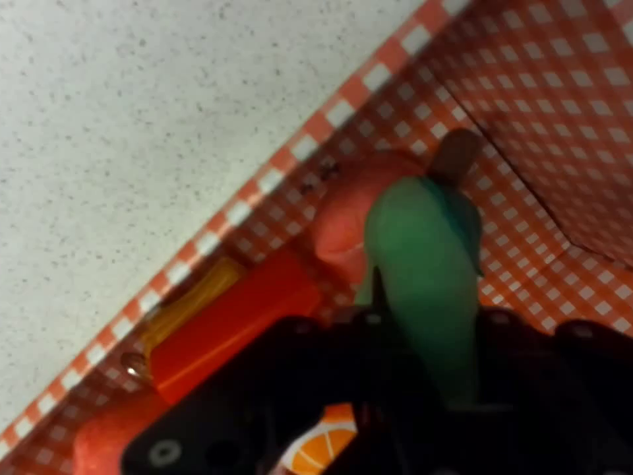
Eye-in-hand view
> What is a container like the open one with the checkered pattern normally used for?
It is normally used for holding or storing things.
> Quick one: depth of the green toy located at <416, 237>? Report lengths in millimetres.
Approx. 142 mm.
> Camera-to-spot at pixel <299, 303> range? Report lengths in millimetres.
Approx. 185 mm.
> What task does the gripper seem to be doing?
It seems to be picking up or placing a green, pear-like item in a checkered box.
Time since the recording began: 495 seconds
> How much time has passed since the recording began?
495 seconds have passed since the recording began.
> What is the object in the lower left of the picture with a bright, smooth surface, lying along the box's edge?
It is a red block-shaped item with a yellowish piece beside it.
